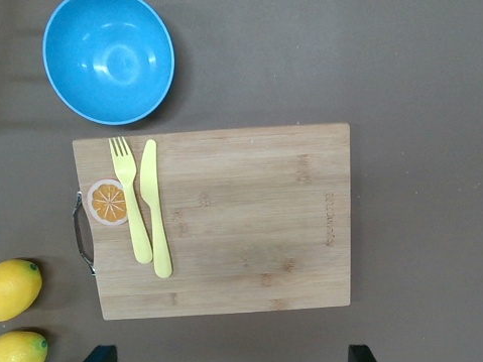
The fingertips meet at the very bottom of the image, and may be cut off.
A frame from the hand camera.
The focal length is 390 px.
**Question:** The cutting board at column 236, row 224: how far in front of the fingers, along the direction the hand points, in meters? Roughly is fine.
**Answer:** 0.32 meters

